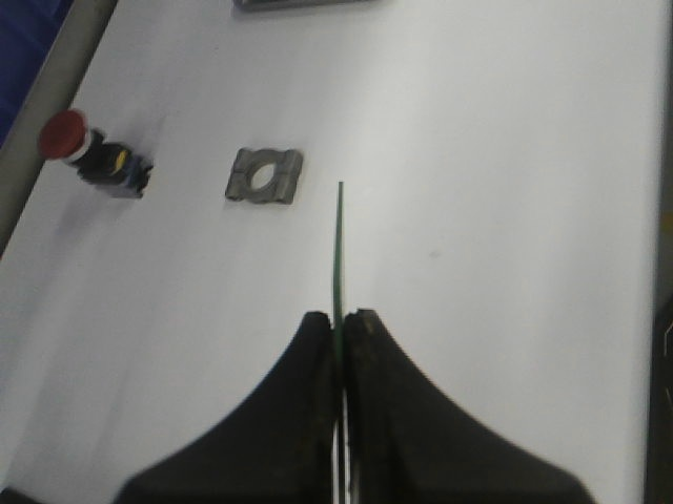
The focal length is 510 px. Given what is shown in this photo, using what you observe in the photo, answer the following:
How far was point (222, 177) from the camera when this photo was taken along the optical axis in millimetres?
392

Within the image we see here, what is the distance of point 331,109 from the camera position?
0.378m

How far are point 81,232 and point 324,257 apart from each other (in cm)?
22.1

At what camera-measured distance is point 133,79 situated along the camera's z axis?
47.5 cm

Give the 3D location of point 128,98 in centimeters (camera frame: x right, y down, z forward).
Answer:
(-18.8, -11.8, 46.7)

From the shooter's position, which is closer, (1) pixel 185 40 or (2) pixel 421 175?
(2) pixel 421 175

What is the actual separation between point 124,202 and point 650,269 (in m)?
0.369

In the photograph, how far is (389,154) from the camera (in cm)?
34.5

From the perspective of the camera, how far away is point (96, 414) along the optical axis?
35.4cm

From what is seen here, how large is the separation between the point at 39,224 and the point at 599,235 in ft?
1.416

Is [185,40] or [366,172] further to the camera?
[185,40]

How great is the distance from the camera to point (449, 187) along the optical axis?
320mm

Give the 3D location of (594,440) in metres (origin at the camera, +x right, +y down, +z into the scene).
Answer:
(0.122, 0.100, 0.246)

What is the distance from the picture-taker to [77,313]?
15.54 inches

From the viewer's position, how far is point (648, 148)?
11.27 inches

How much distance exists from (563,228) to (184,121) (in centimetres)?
30.3

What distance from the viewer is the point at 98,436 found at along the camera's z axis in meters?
0.347

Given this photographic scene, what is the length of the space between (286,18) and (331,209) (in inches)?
7.36

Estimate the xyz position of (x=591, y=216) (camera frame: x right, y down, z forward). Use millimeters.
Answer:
(139, -6, 283)

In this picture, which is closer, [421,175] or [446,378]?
[446,378]

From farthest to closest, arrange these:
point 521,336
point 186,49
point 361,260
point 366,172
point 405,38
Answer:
point 186,49 → point 405,38 → point 366,172 → point 361,260 → point 521,336

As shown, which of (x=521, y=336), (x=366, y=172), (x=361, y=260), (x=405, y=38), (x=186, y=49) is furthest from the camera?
(x=186, y=49)

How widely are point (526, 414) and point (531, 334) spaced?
0.040 m
